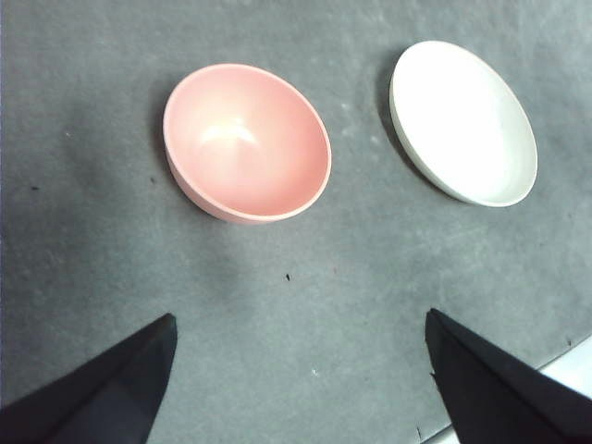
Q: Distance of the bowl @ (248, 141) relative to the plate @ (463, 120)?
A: 28.1 cm.
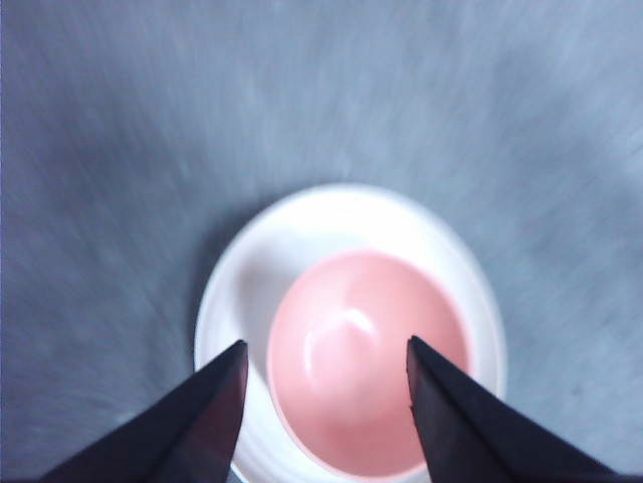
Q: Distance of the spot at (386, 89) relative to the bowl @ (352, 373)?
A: 22.9 cm.
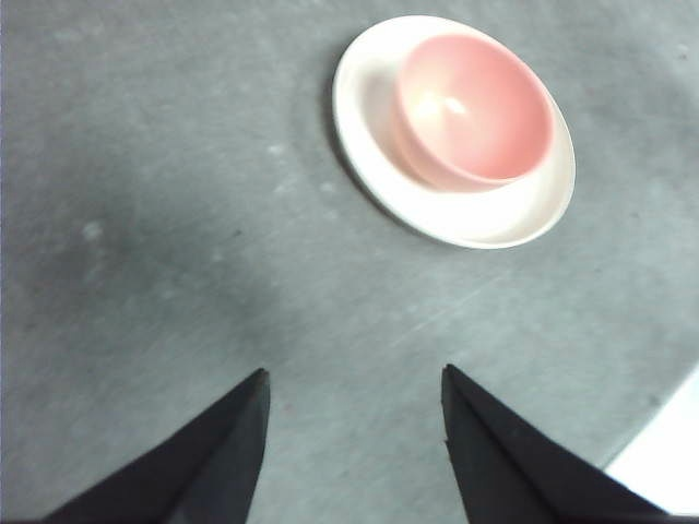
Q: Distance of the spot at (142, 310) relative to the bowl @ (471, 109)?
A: 29.3 cm.
